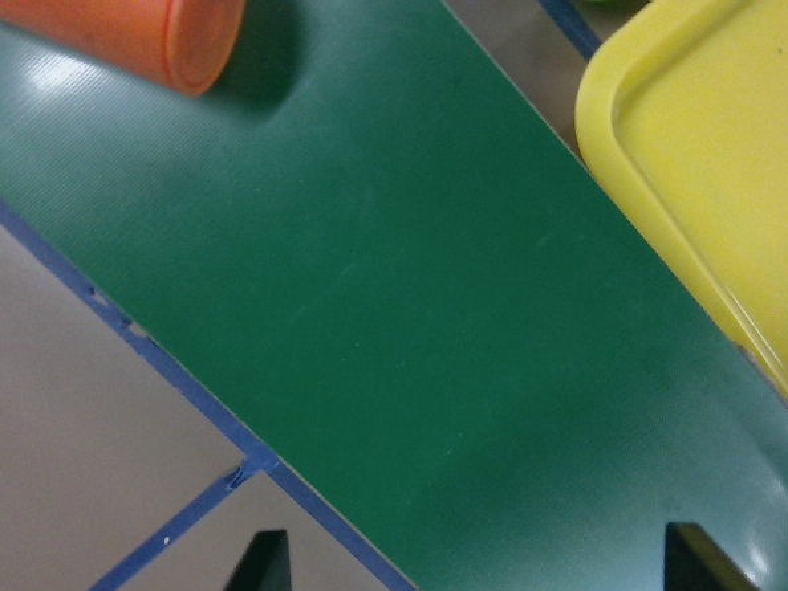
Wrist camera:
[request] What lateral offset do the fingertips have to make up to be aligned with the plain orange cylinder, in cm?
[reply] 8.1 left
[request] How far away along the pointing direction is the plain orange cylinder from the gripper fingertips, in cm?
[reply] 2.0
